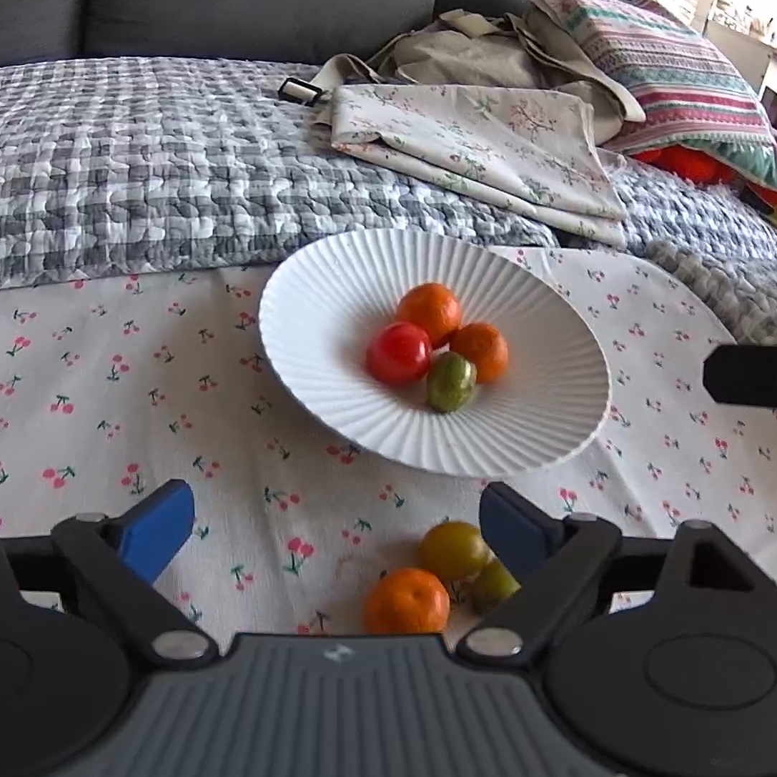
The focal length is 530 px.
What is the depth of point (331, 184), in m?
0.411
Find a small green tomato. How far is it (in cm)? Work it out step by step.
Position in the image: (451, 382)
Edge pixels: (440, 413), (461, 355)
Size in pixels = sqrt((461 - 440)^2 + (413 - 355)^2) = 62 px
Actual size: about 3.5 cm
Depth = focal length * actual size / size in pixels = 530 * 3.5 / 62 = 29.9 cm
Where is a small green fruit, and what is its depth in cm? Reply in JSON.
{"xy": [493, 585], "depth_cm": 21.5}
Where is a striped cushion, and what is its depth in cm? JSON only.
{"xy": [665, 62], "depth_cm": 54.0}
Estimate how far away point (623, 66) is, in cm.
54.7
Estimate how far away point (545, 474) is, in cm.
28.7
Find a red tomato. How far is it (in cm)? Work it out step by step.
Position in the image: (400, 350)
Edge pixels: (383, 383), (416, 326)
Size in pixels = sqrt((416 - 383)^2 + (383 - 326)^2) = 66 px
Actual size: about 3.8 cm
Depth = focal length * actual size / size in pixels = 530 * 3.8 / 66 = 30.5 cm
